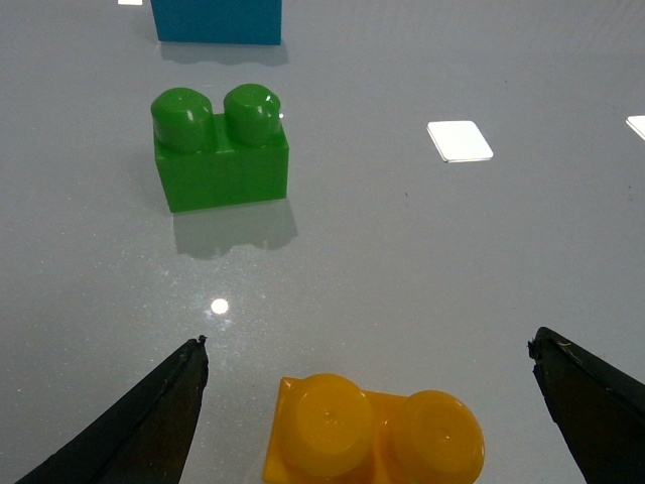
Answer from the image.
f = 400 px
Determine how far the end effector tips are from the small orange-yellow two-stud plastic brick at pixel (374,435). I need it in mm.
Estimated at 34 mm.
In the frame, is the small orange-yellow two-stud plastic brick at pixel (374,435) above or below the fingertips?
The small orange-yellow two-stud plastic brick at pixel (374,435) appears below the fingertips in the frame.
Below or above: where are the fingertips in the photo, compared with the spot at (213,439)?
The fingertips appear above the spot at (213,439) in the photo.
